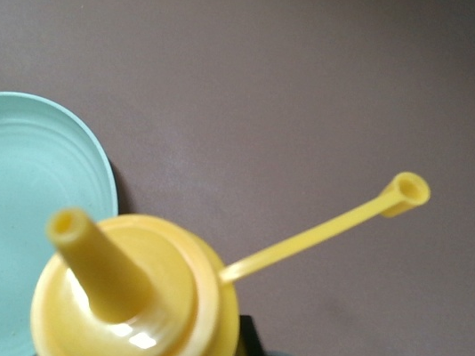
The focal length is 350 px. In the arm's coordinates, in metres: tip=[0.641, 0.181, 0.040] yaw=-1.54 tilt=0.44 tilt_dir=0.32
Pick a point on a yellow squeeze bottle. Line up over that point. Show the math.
Yellow squeeze bottle: at (134, 311)
Going straight down, the gripper lands at: (172, 331)
Gap right in the image ~ 0.007 m (measured in the arm's xy plane; from this camera angle, the point appears left of the landing spot)
Gap up in the image ~ 0.009 m
Image right, in the arm's axes = (cos(yaw), sin(yaw)) = (cos(-1.54), sin(-1.54)) = (0.031, -1.000)
Image up, in the arm's axes = (-sin(yaw), cos(yaw)) = (1.000, 0.031)
Move = gap right * image right + gap up * image up = 0.007 * (0.031, -1.000) + 0.009 * (1.000, 0.031) = (0.009, -0.007) m
Target = tip + move = (0.641, 0.181) + (0.009, -0.007) = (0.650, 0.174) m
Length of the move = sqrt(0.009**2 + (-0.007)**2) = 0.011 m
Lined up already (within 0.02 m)? 0.011 < 0.02, so yes
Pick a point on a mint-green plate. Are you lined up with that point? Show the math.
Mint-green plate: at (0, 159)
Going straight down, the gripper lands at: (172, 331)
Gap right in the image ~ -0.135 m
Gap up in the image ~ 0.117 m
Image right, in the arm's axes = (cos(yaw), sin(yaw)) = (cos(-1.54), sin(-1.54)) = (0.031, -1.000)
Image up, in the arm's axes = (-sin(yaw), cos(yaw)) = (1.000, 0.031)
Move = gap right * image right + gap up * image up = -0.135 * (0.031, -1.000) + 0.117 * (1.000, 0.031) = (0.113, 0.139) m
Target = tip + move = (0.641, 0.181) + (0.113, 0.139) = (0.754, 0.320) m
Length of the move = sqrt(0.113**2 + 0.139**2) = 0.179 m
Lined up (within 0.02 m)? 0.179 >= 0.02, so no
